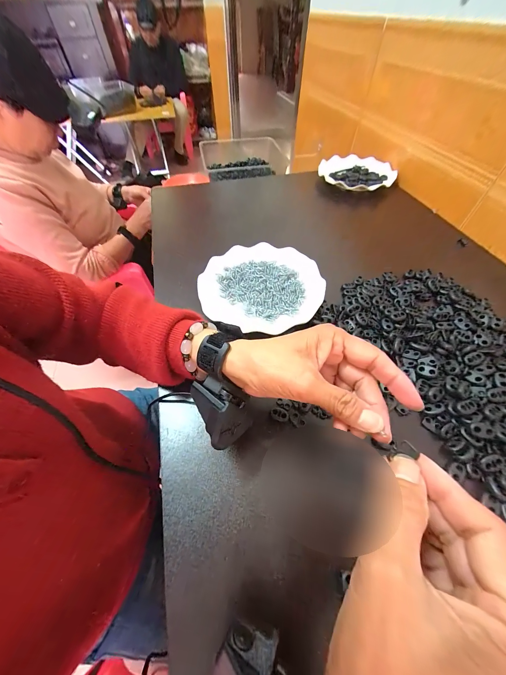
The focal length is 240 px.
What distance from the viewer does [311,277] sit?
0.37 m

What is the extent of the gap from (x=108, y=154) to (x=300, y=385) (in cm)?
281.9

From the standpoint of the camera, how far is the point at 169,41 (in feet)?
5.86

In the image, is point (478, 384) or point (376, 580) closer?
point (376, 580)

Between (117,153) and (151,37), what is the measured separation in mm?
820

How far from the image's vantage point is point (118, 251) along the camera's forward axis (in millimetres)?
728

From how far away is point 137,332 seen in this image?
0.26 metres

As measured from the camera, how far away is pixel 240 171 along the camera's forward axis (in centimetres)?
85.9

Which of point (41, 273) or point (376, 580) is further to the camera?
point (41, 273)

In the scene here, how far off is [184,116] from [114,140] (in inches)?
24.25

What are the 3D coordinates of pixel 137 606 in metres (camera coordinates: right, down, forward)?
(-0.156, 0.365, 0.329)

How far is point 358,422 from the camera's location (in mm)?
167

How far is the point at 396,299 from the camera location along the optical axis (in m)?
0.35

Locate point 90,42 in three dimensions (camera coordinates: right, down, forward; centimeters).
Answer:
(-116.2, -210.6, 173.2)

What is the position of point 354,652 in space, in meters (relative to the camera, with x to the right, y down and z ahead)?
(0.040, 0.124, 0.095)

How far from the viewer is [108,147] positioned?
2072mm

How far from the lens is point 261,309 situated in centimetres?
34.3

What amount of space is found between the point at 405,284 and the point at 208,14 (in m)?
2.72

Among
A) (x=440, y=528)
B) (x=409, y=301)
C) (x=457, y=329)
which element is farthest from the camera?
(x=409, y=301)

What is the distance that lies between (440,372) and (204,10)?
9.430 feet

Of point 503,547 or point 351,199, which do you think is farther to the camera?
point 351,199

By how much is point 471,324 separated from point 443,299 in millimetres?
55

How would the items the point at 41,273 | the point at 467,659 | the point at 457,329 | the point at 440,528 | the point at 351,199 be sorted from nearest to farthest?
the point at 467,659 → the point at 440,528 → the point at 41,273 → the point at 457,329 → the point at 351,199
